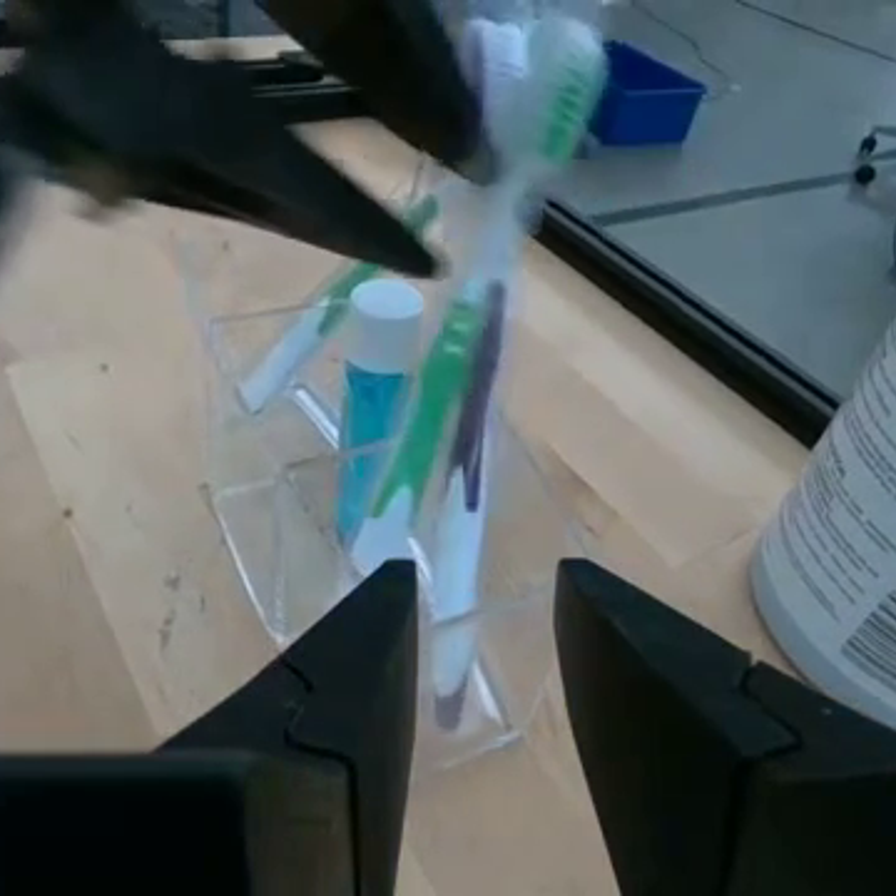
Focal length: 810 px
<question>What lateral offset do the fingertips have to make up to be aligned with the blue toothpaste tube @ [374, 411]?</question>
<answer>About 2.1 centimetres to the left, I think.</answer>
<question>In the wrist camera, up or down from the end effector centerline, how far is the wrapped green-and-white toothbrush @ [466, 377]?</question>
<answer>About 0.5 centimetres up.</answer>
<question>Tell me the distance from the camera to the wrapped green-and-white toothbrush @ [466, 377].</question>
<answer>About 19.3 centimetres.</answer>
<question>Quick check: fingertips to the blue toothpaste tube @ [374, 411], along the approach axis, how far?</question>
<answer>Approx. 13.8 centimetres.</answer>
